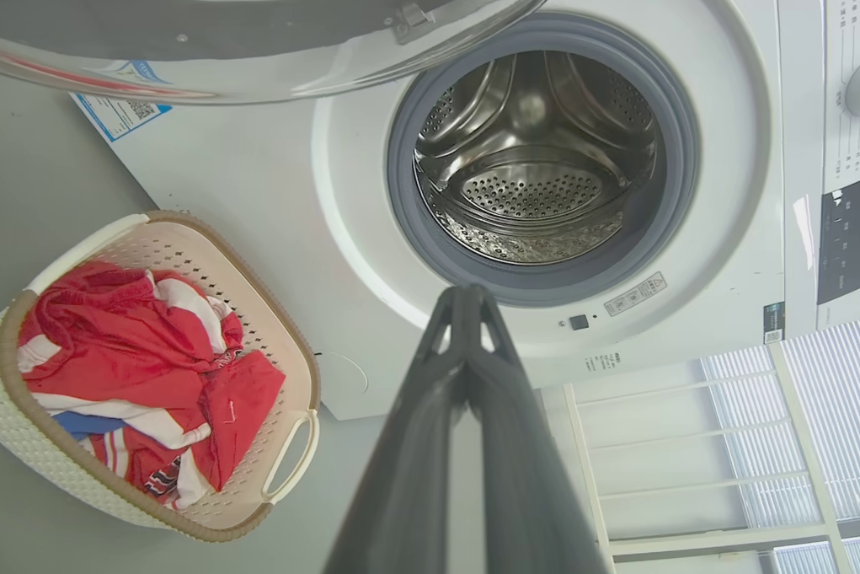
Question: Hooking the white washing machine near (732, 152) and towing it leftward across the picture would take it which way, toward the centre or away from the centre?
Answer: toward the centre

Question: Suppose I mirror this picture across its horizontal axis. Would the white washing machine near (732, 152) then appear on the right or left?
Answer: right

